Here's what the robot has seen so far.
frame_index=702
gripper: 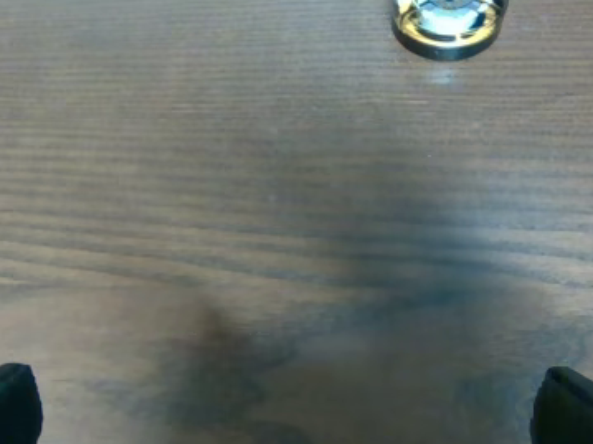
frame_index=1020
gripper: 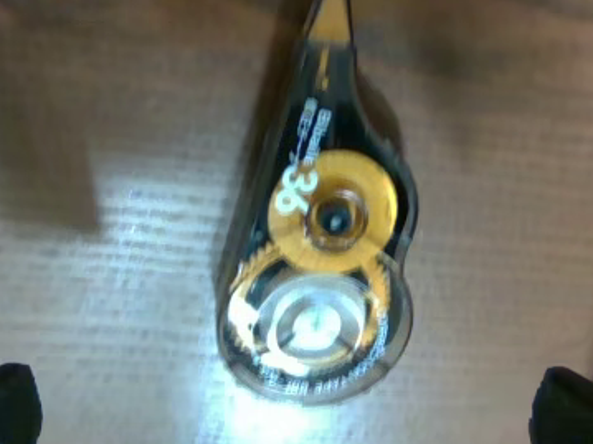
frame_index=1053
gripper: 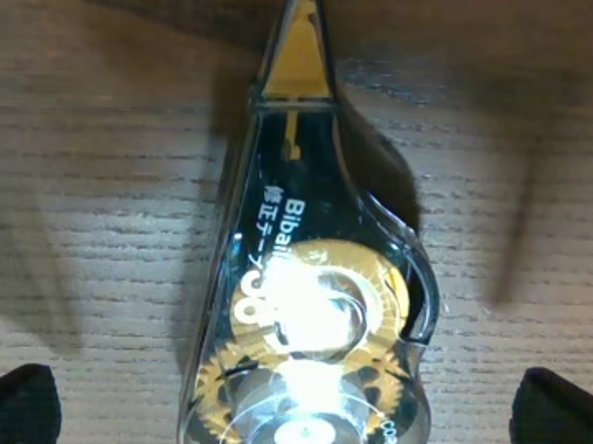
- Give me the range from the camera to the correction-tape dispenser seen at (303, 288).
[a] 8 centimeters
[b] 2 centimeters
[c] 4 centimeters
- a
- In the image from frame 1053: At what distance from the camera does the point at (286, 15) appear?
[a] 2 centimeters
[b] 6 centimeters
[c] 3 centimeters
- b
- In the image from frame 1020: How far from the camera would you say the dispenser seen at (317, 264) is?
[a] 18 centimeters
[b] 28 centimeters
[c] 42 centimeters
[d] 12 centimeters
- d
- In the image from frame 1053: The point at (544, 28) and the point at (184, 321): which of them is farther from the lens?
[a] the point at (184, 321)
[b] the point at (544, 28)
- a
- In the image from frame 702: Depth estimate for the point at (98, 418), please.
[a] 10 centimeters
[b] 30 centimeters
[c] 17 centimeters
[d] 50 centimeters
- c
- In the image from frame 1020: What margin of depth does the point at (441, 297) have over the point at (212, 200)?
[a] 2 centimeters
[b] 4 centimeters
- a
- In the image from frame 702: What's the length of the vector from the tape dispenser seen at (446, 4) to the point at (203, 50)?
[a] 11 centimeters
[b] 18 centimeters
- a
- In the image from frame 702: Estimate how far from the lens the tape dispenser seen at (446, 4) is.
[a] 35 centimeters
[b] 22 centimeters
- b
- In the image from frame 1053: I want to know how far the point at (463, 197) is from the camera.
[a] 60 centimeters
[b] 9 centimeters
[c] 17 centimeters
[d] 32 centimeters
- b
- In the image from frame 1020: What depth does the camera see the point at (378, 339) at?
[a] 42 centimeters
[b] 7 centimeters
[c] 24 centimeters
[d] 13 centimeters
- d
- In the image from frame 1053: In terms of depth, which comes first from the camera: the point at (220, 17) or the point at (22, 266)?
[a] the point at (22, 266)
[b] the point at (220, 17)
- b
